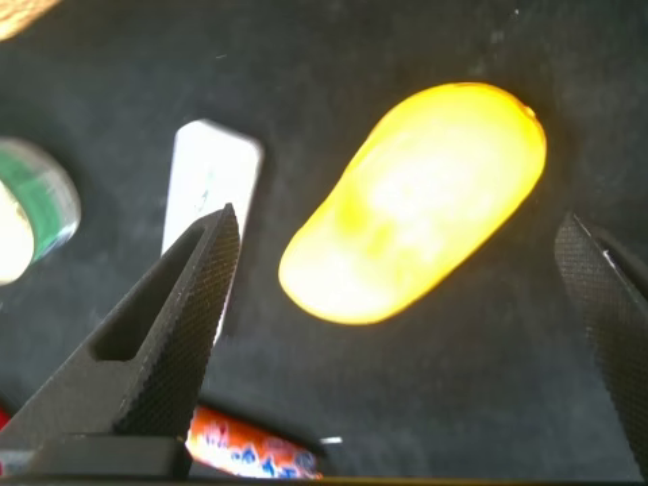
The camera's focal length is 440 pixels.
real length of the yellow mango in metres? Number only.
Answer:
0.12
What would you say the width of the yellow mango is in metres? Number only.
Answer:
0.05
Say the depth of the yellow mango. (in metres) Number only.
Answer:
0.15
